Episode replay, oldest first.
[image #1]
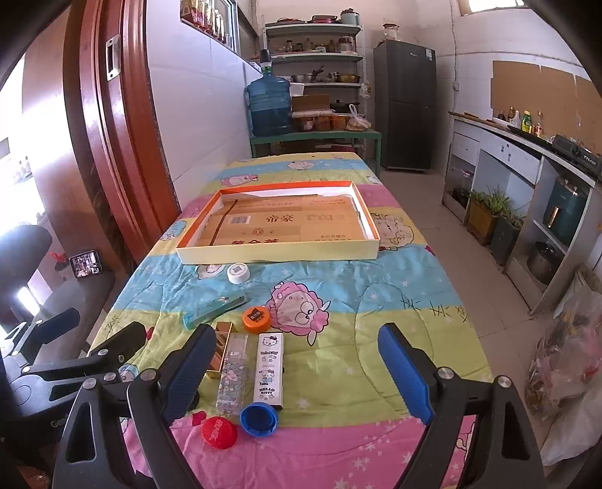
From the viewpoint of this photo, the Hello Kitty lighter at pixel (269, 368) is 19.3 cm away.
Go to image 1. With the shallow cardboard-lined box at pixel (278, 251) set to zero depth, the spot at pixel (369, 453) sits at -18.2 cm.
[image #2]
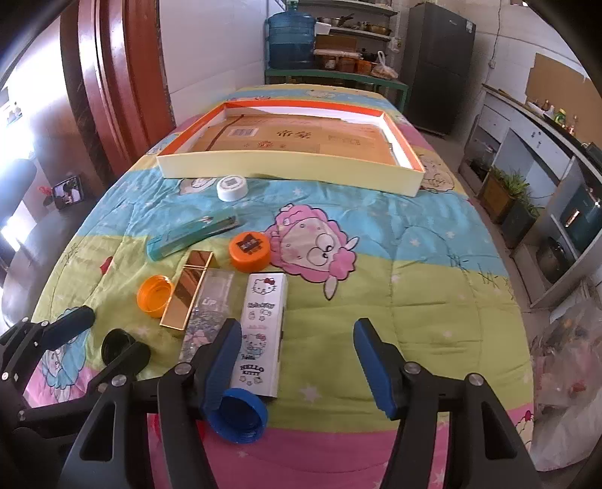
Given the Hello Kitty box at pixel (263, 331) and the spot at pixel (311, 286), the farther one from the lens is the spot at pixel (311, 286).
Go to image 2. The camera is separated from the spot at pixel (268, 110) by 35.7 cm.
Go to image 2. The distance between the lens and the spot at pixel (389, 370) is 7.0 cm.
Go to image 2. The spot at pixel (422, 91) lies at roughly 151.0 cm from the camera.
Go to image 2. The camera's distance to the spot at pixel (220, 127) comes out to 31.4 cm.
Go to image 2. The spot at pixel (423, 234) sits 19.1 cm from the camera.
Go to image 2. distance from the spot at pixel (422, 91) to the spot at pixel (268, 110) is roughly 216.8 cm
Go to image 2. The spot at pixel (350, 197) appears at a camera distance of 21.5 cm.
